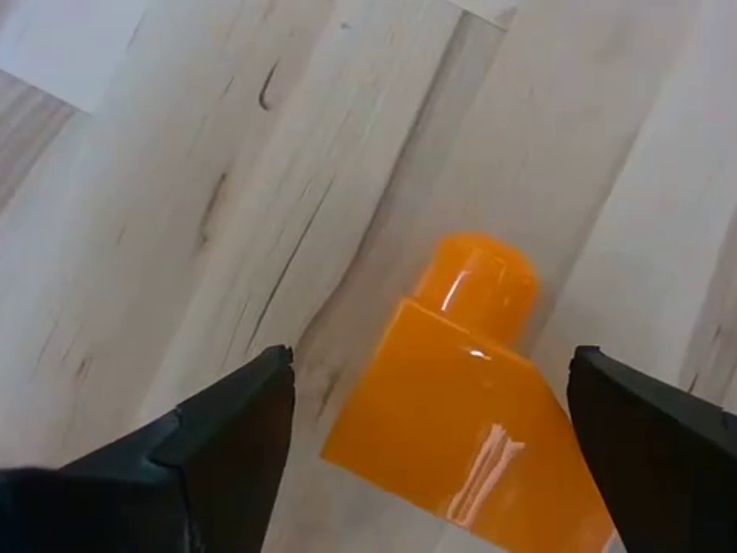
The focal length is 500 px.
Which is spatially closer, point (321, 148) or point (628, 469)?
point (628, 469)

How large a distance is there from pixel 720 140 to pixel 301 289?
12.1 centimetres

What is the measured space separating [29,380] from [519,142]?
144mm

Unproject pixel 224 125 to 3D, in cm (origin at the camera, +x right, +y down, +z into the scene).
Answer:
(-3.7, -3.9, 13.1)

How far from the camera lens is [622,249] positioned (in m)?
0.131

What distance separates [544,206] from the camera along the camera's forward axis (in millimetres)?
131

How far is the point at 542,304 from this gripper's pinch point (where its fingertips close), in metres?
0.041

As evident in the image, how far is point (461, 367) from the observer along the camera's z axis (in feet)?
0.315

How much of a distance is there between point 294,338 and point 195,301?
27mm

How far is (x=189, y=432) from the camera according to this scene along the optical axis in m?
0.068

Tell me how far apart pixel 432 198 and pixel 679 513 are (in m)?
0.088

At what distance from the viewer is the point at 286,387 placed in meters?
0.095

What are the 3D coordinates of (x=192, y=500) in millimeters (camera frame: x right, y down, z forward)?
(-21, 27, 61)

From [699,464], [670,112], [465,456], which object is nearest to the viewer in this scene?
[699,464]

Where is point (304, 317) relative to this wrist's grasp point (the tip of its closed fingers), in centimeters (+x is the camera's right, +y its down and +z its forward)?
(-3.1, -0.9, 2.3)

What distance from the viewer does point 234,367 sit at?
5.21 inches

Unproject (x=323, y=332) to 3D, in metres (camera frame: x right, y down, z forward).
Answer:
(-0.012, 0.015, 0.132)

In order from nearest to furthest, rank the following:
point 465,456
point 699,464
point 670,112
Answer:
point 699,464 → point 465,456 → point 670,112

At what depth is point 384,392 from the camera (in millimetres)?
96

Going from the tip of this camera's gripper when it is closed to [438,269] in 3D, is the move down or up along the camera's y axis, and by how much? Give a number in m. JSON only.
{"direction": "up", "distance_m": 0.022}

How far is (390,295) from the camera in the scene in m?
0.132

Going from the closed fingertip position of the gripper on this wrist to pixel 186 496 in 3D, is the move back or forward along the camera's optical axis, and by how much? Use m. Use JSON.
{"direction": "back", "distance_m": 0.049}

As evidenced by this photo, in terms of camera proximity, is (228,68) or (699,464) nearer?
(699,464)

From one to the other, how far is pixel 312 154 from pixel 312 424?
2.81 inches

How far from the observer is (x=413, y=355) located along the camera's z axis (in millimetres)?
97

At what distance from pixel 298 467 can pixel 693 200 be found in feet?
0.422

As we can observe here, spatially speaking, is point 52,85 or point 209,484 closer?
point 209,484
